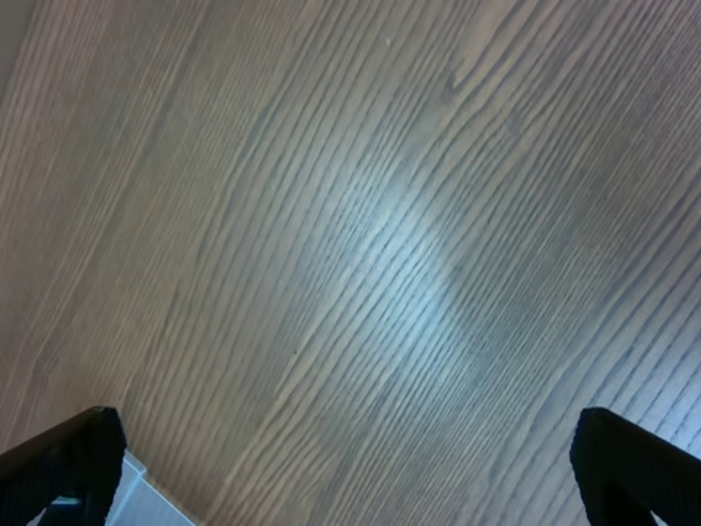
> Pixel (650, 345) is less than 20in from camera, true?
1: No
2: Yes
2: Yes
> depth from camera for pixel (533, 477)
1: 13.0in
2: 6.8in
1: 13.0in
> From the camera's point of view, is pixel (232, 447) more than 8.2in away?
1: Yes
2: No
1: Yes
